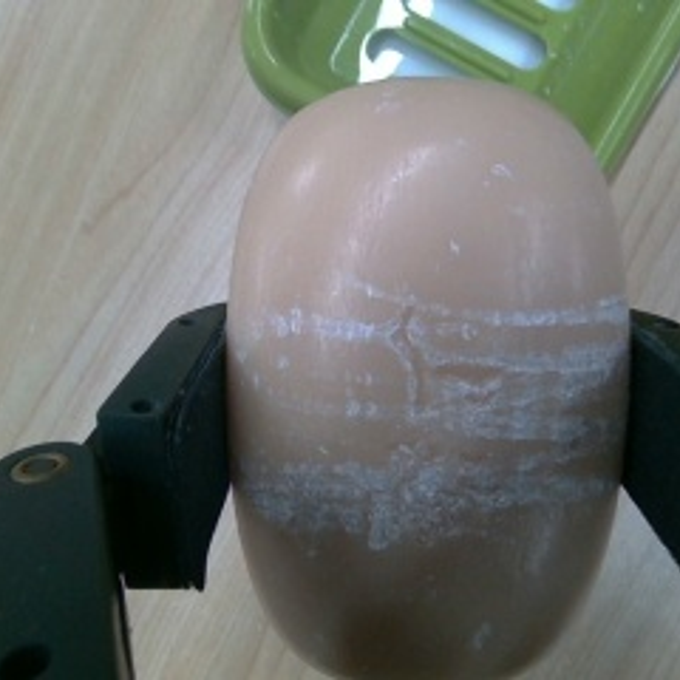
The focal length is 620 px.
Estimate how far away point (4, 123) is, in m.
0.182
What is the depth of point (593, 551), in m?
0.082
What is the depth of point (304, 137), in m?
0.076
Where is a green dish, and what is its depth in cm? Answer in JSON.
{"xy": [607, 72], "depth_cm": 16.0}
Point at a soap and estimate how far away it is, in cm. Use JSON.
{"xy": [426, 383], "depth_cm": 7.1}
